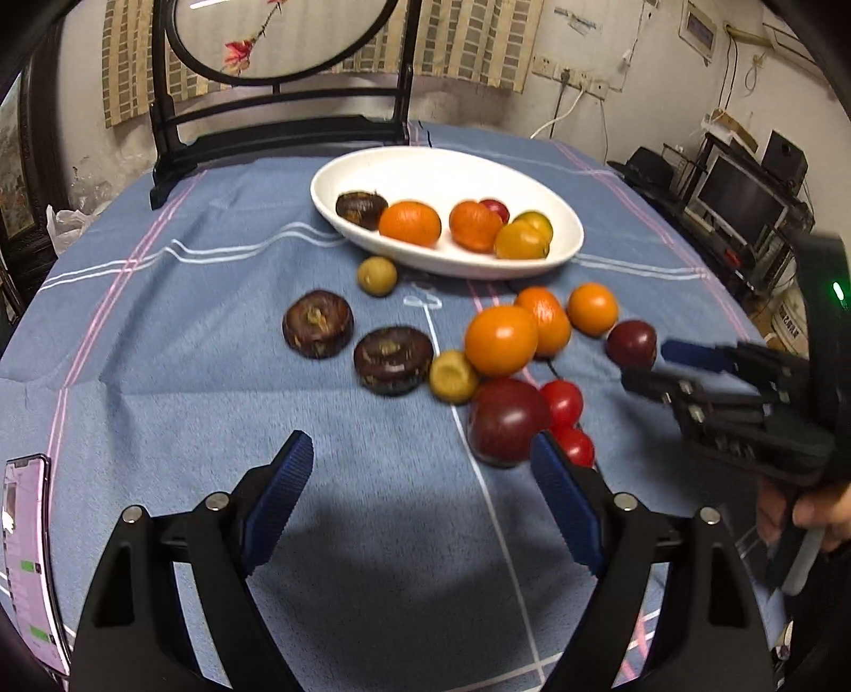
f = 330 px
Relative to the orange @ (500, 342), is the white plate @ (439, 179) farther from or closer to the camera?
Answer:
farther
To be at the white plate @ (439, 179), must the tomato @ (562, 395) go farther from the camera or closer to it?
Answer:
farther
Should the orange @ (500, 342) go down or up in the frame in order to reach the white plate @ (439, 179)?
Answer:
up
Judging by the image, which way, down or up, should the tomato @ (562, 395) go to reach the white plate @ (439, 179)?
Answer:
up
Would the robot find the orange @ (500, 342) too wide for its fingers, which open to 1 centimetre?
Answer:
yes
